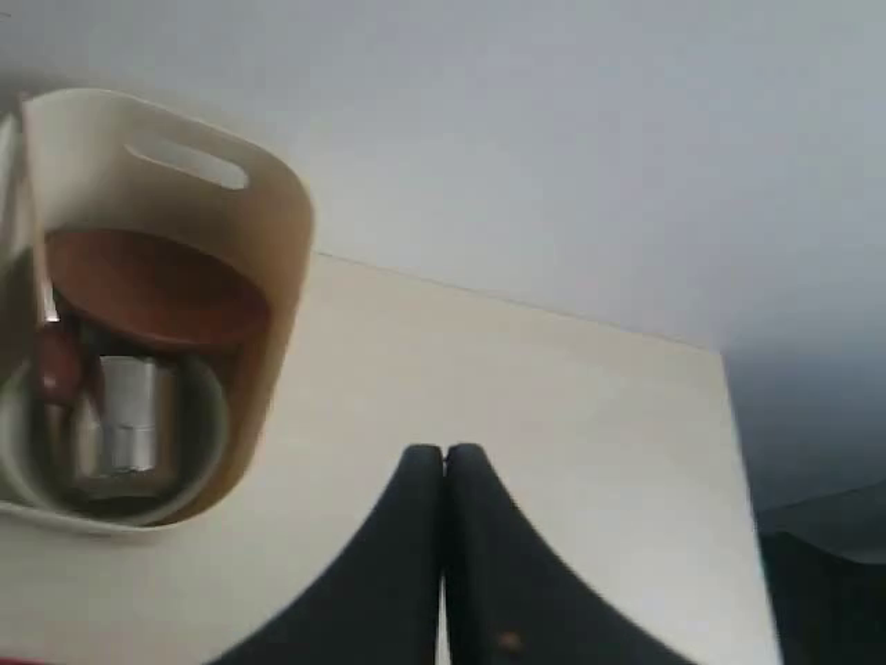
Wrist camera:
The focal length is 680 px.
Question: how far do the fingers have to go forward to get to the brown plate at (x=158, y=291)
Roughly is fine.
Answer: 34 centimeters

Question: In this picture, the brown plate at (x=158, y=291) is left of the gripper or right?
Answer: Left

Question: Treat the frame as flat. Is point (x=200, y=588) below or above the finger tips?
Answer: Below

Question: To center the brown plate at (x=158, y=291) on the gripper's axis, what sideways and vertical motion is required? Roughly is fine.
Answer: Left by 19 centimeters, down by 8 centimeters

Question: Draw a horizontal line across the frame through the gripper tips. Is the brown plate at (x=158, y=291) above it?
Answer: Yes

